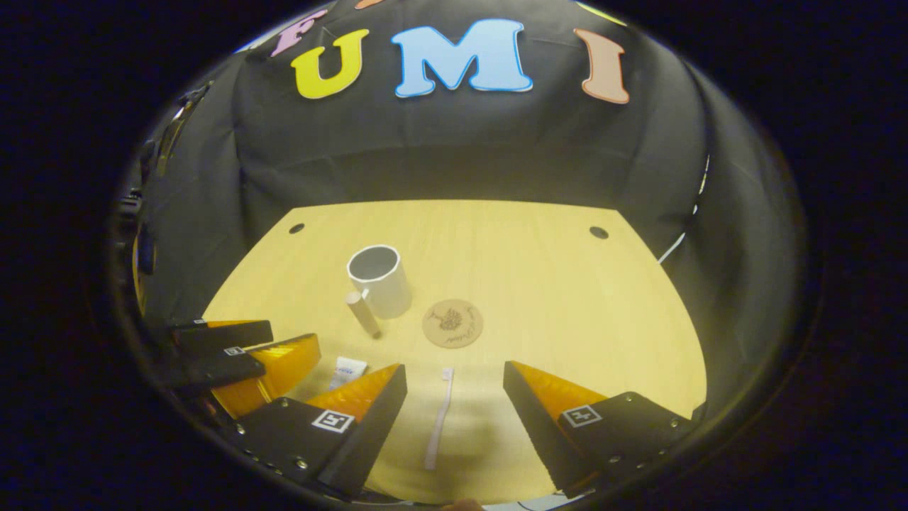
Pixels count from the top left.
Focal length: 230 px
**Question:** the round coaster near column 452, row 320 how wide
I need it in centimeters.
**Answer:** ~8.3 centimeters.

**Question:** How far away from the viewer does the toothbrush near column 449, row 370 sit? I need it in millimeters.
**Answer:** ~251 millimeters.

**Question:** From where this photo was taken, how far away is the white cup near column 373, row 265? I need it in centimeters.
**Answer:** ~31.7 centimeters.

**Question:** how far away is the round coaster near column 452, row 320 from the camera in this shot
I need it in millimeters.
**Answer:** ~304 millimeters.

